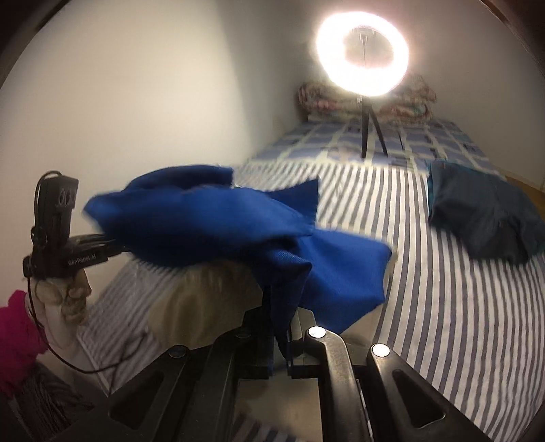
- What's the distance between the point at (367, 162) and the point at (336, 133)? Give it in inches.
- Approximately 14 inches.
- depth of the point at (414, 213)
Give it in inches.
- Approximately 14 inches.
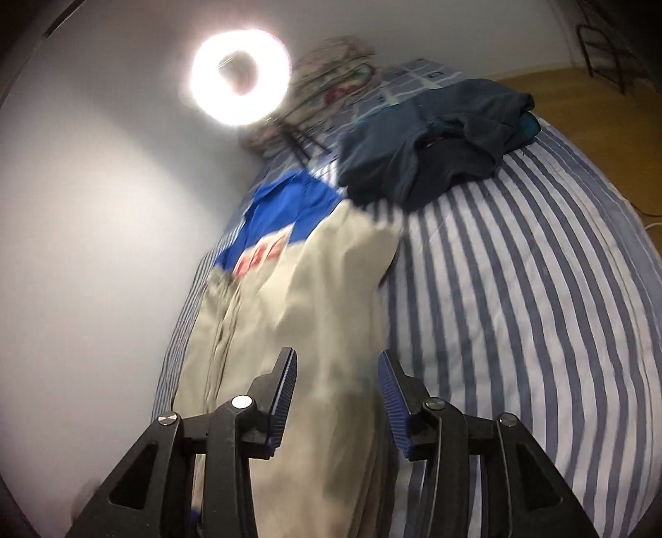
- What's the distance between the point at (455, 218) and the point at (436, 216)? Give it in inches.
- Approximately 1 inch.
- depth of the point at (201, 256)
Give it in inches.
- Approximately 34 inches.
